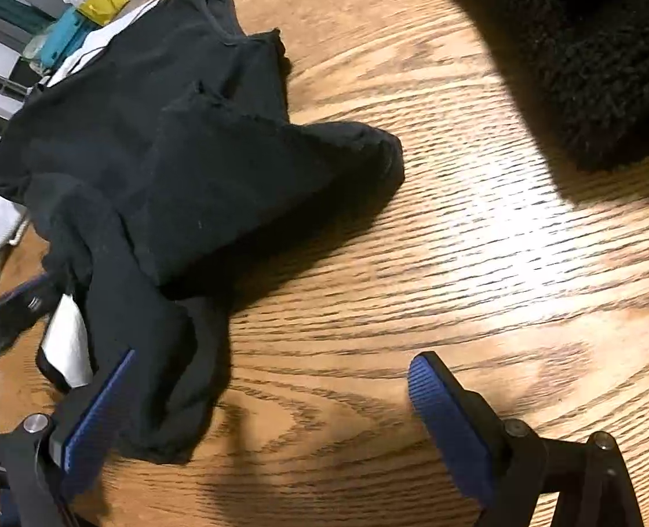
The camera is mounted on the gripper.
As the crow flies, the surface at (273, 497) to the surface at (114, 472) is 146 mm.
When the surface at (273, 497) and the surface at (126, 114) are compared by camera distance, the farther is the surface at (126, 114).
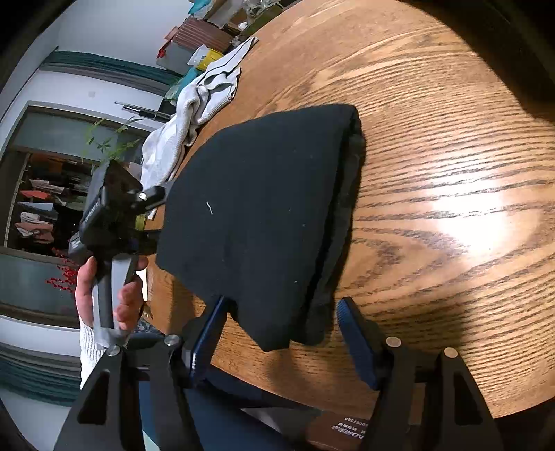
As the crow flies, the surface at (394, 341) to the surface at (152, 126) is 2760 mm.
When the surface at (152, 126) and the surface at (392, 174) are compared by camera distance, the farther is the surface at (152, 126).
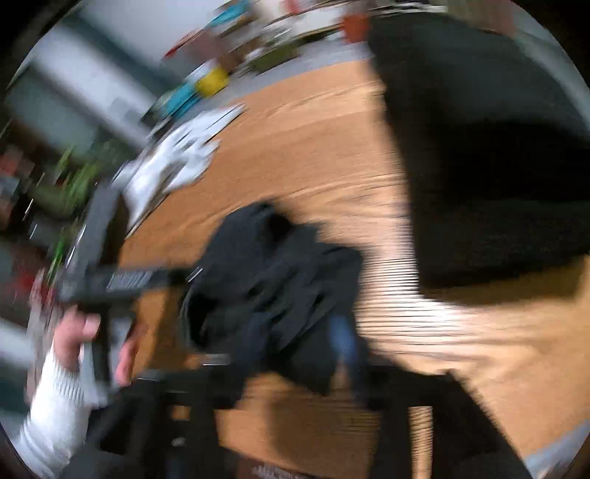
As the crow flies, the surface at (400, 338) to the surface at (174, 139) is 584 mm.
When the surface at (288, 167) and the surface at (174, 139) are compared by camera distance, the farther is the surface at (174, 139).
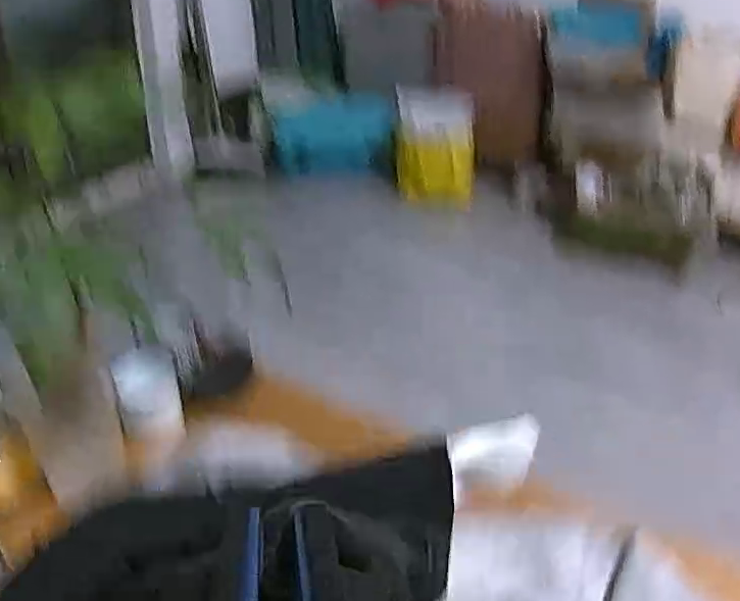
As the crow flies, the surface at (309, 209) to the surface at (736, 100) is 1485 mm.
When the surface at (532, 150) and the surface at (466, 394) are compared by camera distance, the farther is the surface at (532, 150).
